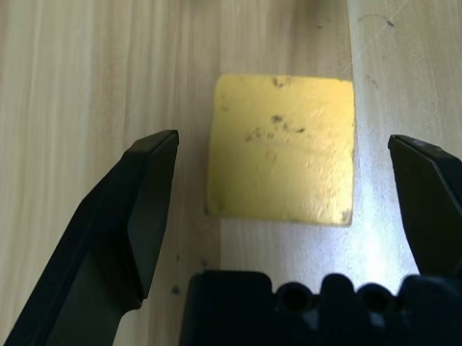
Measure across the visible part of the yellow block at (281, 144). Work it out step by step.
Physical size ≈ 4.0 cm
Edges: (278, 220), (285, 75)
Size in pixels = √((285 - 278)² + (220 - 75)²) = 145 px
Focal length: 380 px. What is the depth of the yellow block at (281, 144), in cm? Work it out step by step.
Distance from the camera = focal length × physical size / size in pixels = 380 × 4.0 / 145 = 10.5 cm
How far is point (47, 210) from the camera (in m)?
0.22
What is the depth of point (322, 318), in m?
0.06
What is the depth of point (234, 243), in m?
0.21
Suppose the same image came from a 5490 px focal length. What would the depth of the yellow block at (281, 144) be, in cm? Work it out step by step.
Distance from the camera = focal length × physical size / size in pixels = 5490 × 4.0 / 145 = 151.4 cm
